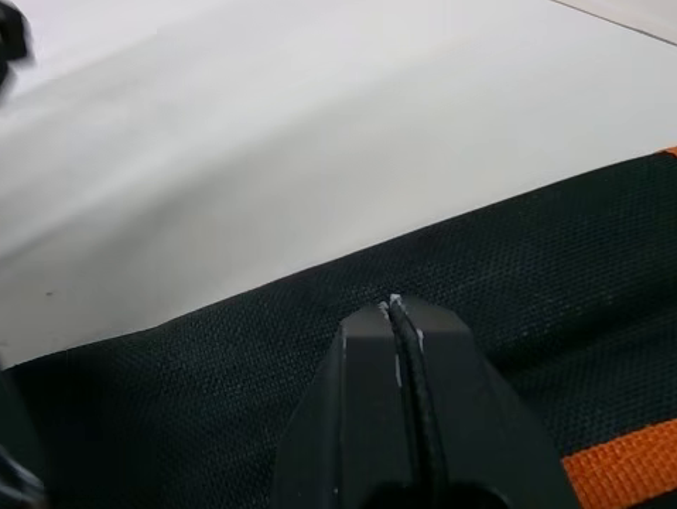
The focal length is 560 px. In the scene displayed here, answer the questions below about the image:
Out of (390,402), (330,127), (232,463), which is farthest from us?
(330,127)

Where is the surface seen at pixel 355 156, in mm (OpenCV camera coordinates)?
(5, -27, 156)

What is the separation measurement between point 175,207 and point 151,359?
56 mm

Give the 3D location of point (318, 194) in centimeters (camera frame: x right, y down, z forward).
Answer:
(-0.5, -1.6, 14.7)

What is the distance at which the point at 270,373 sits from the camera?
0.105m

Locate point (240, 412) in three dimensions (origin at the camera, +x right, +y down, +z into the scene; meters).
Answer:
(-0.018, 0.029, 0.100)

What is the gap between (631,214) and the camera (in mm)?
116

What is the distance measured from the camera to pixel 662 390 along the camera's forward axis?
0.089 meters

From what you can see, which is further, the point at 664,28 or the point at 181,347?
the point at 664,28

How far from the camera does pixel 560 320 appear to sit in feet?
0.324

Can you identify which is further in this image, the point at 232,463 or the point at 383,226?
the point at 383,226

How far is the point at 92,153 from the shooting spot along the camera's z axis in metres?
0.180

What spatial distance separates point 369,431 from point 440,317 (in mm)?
26

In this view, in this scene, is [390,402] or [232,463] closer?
[390,402]

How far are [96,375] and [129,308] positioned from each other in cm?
2.0

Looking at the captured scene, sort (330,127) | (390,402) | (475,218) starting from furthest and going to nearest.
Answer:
(330,127), (475,218), (390,402)

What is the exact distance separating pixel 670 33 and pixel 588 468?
0.142 meters

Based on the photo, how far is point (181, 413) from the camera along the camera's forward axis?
10.2cm

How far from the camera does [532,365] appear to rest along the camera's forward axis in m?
0.097

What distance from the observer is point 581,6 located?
0.188m

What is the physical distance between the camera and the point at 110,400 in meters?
0.107

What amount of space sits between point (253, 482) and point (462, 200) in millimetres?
78

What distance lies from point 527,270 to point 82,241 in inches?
4.60
